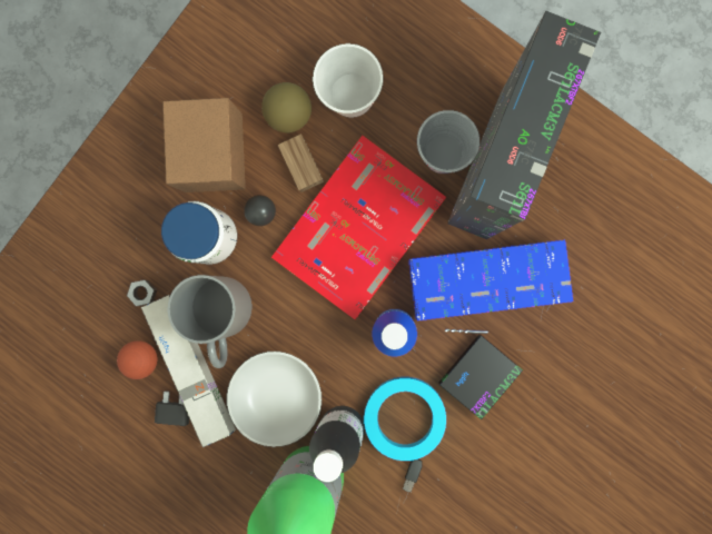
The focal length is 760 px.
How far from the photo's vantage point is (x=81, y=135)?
2.029m

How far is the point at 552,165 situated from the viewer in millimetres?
1035

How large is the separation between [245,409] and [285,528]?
0.961 ft

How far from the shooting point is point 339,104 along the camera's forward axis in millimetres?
1048

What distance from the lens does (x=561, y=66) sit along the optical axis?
28.68 inches

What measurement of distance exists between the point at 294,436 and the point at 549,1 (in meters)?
1.458

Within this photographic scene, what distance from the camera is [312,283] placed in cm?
102.8

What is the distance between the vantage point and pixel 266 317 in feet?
3.443

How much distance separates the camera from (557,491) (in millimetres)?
1023

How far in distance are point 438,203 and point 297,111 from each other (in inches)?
8.83

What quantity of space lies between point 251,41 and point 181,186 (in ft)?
0.767

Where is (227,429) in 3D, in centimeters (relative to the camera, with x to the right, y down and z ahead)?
(-17.1, 21.7, 101.1)

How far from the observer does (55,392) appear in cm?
106.2

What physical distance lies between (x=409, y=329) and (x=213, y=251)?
0.884 ft

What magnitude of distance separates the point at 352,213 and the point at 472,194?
1.053 ft

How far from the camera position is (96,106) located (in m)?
2.029

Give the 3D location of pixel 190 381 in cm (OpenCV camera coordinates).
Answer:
(-22.1, 15.2, 101.5)

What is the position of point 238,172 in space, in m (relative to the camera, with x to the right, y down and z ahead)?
(-0.157, -0.126, 1.013)
